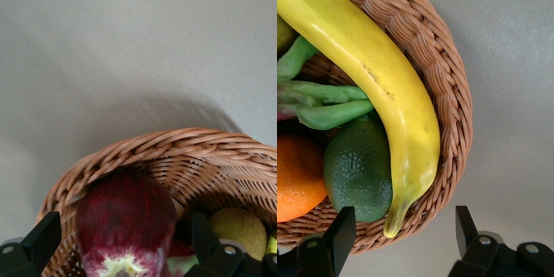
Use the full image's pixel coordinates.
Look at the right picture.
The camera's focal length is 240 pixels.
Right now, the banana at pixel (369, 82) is 4 inches from the gripper tips.
